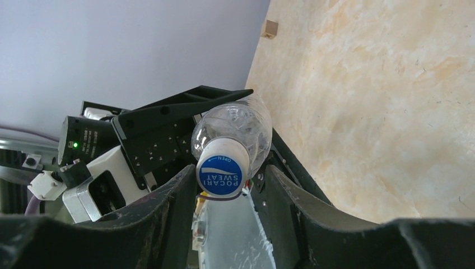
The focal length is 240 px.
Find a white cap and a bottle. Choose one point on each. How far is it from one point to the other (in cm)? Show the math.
White cap: at (223, 162), depth ≈ 13.5 cm
Bottle: at (231, 137), depth ≈ 15.5 cm
Difference in the image plane ≈ 1.4 cm
Depth difference = 15.5 - 13.5 = 2.0 cm
Total distance = √(difference in the image plane² + depth difference²) = √(1.4² + 2.0²) = 2.4 cm
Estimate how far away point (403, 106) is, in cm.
23.0
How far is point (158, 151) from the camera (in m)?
0.242
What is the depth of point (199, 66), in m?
0.751
